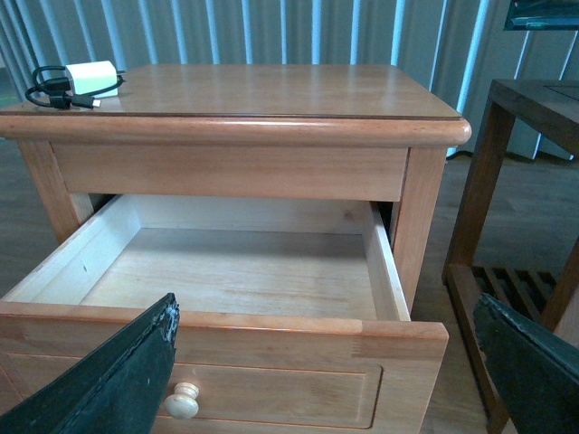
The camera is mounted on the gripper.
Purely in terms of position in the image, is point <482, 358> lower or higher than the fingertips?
lower

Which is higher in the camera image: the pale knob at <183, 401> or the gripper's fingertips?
the gripper's fingertips

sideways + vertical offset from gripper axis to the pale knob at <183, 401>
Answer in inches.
left: 3.4 inches, then down: 6.9 inches

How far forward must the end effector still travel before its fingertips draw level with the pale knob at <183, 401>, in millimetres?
85 millimetres

